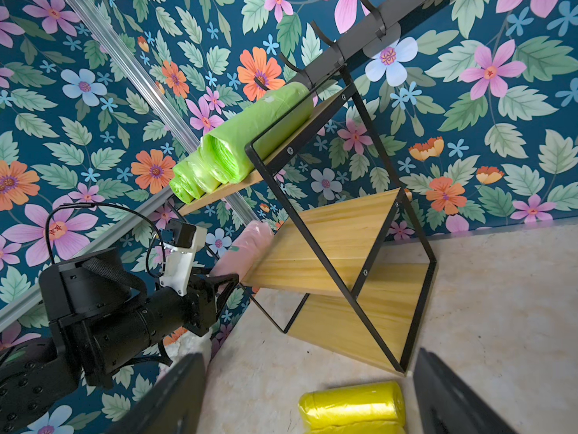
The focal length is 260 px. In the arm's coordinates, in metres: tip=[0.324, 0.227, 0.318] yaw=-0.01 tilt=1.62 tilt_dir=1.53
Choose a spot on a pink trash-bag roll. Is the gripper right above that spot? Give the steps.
Pink trash-bag roll: pixel (249, 247)
Going straight down, the gripper lands: below the picture
Offset right in the picture: about -0.163 m
Offset up in the picture: about 0.348 m
Picture right, in the arm's axes = (cos(yaw), sin(yaw)) = (cos(-0.01), sin(-0.01)) = (1.000, -0.010)
Picture up, in the arm's axes = (-sin(yaw), cos(yaw)) = (0.010, 1.000)
Move = offset right * picture right + offset up * picture up = -0.163 * (1.000, -0.010) + 0.348 * (0.010, 1.000) = (-0.160, 0.350) m
Goal = tip + move = (0.324, 0.227) + (-0.160, 0.350) = (0.164, 0.577) m
Distance to move = sqrt((-0.160)^2 + 0.350^2) = 0.385 m
Lined up (within 0.02 m)? 0.385 >= 0.02, so no
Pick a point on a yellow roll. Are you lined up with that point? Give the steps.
Yellow roll: pixel (335, 407)
Going straight down, the gripper lands: below the picture
Offset right in the picture: about -0.118 m
Offset up in the picture: about 0.167 m
Picture right, in the arm's axes = (cos(yaw), sin(yaw)) = (cos(-0.01), sin(-0.01)) = (1.000, -0.010)
Picture up, in the arm's axes = (-sin(yaw), cos(yaw)) = (0.010, 1.000)
Move = offset right * picture right + offset up * picture up = -0.118 * (1.000, -0.010) + 0.167 * (0.010, 1.000) = (-0.116, 0.168) m
Goal = tip + move = (0.324, 0.227) + (-0.116, 0.168) = (0.208, 0.395) m
Distance to move = sqrt((-0.116)^2 + 0.168^2) = 0.204 m
Lined up (within 0.02 m)? 0.204 >= 0.02, so no
